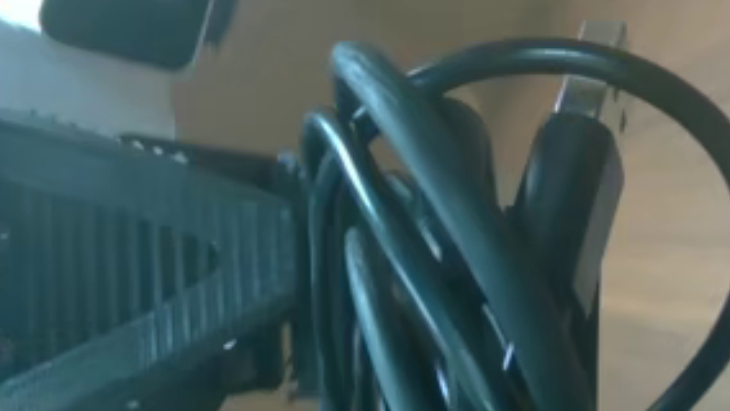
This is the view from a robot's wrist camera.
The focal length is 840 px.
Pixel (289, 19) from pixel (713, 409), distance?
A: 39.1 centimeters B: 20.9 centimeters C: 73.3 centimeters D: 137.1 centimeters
C
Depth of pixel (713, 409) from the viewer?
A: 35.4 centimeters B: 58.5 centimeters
A
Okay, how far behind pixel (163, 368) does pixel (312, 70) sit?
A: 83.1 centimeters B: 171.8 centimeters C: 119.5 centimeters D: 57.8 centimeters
A
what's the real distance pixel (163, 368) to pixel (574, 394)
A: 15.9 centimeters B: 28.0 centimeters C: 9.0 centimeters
C
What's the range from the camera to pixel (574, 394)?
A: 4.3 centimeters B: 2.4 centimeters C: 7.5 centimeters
C
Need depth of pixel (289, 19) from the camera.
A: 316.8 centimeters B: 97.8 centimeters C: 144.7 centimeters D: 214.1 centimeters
B
